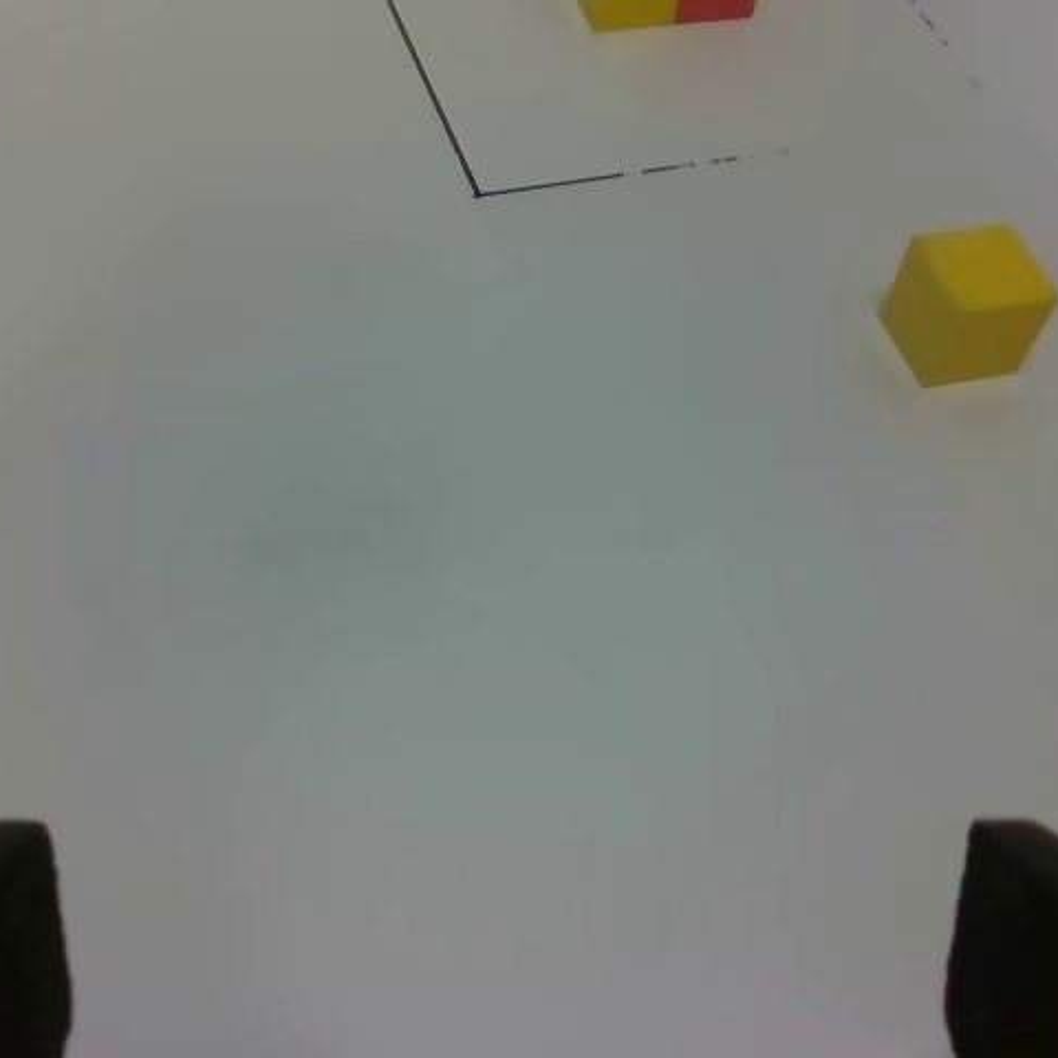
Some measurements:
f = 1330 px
Check whether the width of the yellow cube located at (x=968, y=305) is under 5.3 in. Answer in JSON.
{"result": true}

the depth at the yellow cube located at (x=968, y=305) in inches? Answer in JSON.
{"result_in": 16.4}

